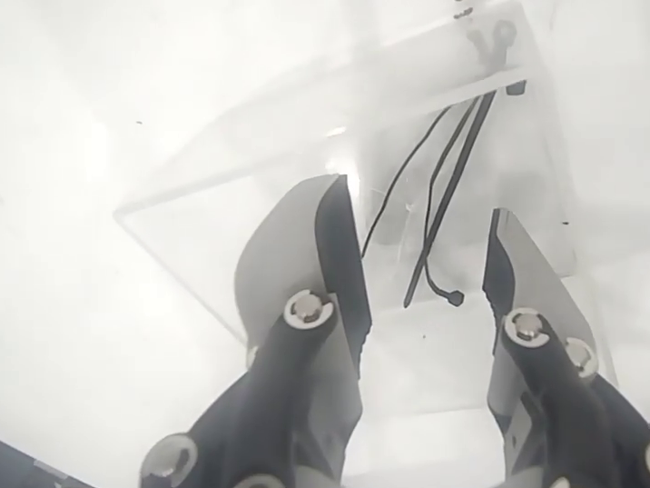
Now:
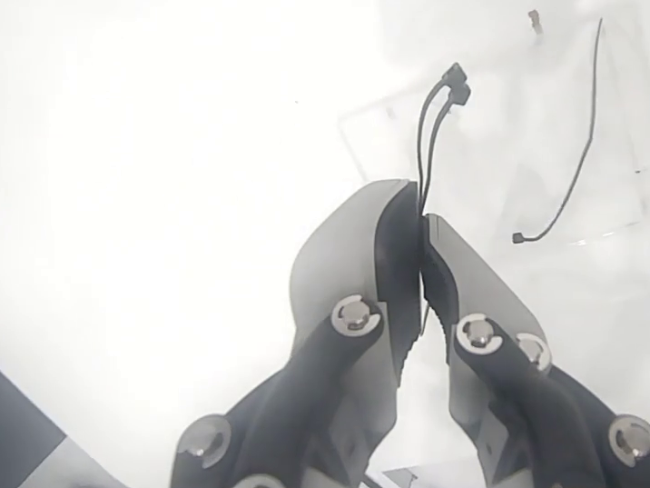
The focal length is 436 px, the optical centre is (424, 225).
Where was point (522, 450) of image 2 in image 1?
on the gripper
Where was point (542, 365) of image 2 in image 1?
on the gripper
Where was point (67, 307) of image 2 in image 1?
out of view
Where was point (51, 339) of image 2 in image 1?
out of view
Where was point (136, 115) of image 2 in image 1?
out of view
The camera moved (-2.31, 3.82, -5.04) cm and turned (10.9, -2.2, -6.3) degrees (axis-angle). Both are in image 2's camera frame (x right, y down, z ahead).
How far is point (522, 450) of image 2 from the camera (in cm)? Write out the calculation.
Same point in image 1: it moves with the camera, so can't triangulate
Depth by eye ≈ 7.2 cm
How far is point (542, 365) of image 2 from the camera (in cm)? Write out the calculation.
Same point in image 1: it moves with the camera, so can't triangulate
Depth by eye ≈ 8.3 cm
